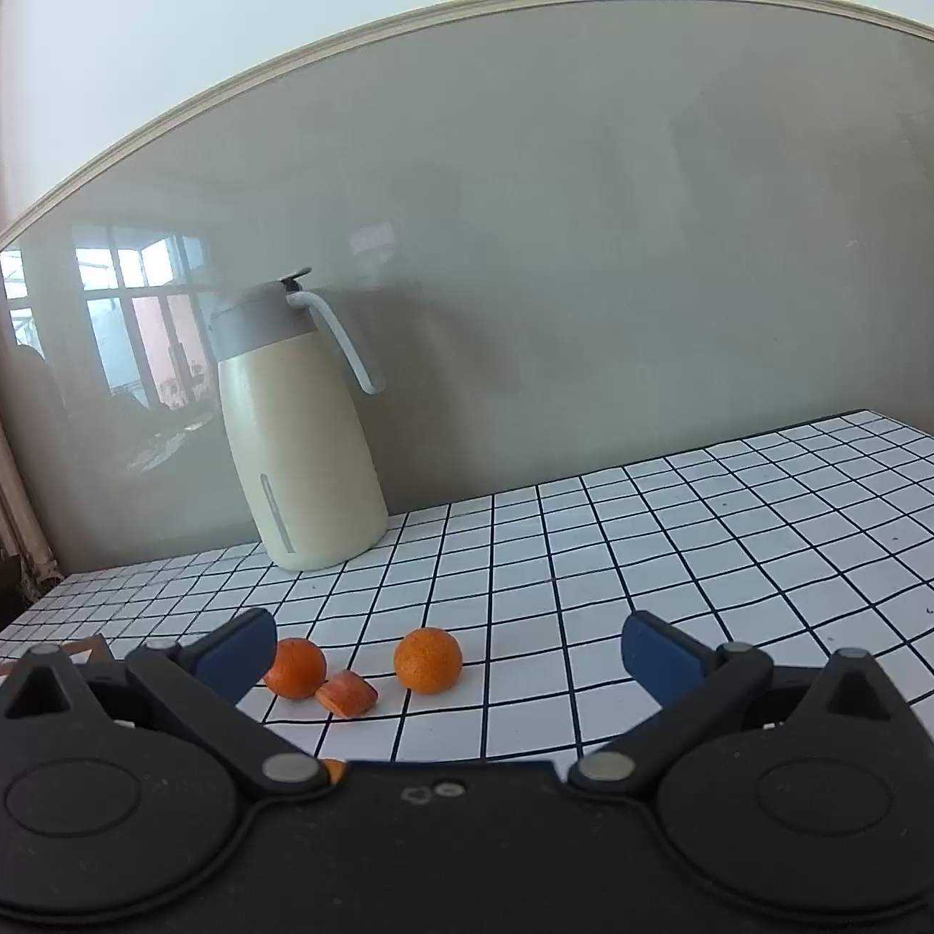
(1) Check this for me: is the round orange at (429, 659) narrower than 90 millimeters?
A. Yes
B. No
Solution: A. Yes
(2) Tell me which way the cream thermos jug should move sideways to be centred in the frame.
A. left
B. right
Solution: B. right
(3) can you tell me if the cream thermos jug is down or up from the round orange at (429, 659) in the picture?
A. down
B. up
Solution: B. up
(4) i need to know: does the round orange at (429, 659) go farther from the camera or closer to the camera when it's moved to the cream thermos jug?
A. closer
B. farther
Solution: B. farther
